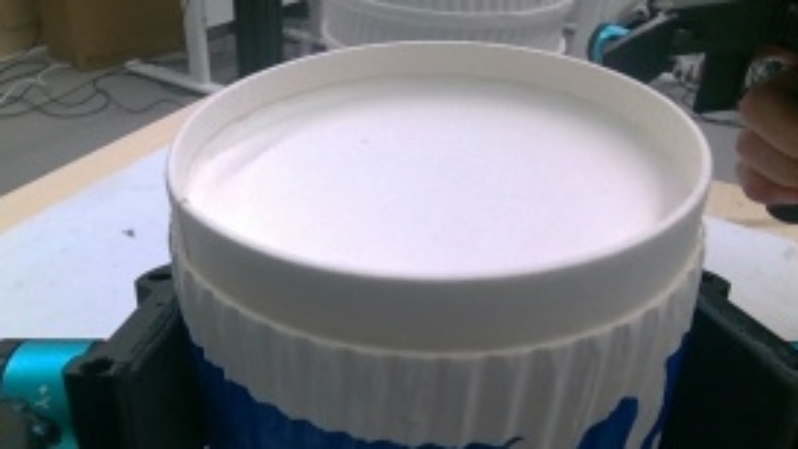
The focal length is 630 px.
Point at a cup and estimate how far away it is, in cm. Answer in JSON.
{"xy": [438, 196], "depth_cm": 7.5}
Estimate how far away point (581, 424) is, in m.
0.065
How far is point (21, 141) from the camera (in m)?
1.947
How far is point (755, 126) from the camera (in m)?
0.268
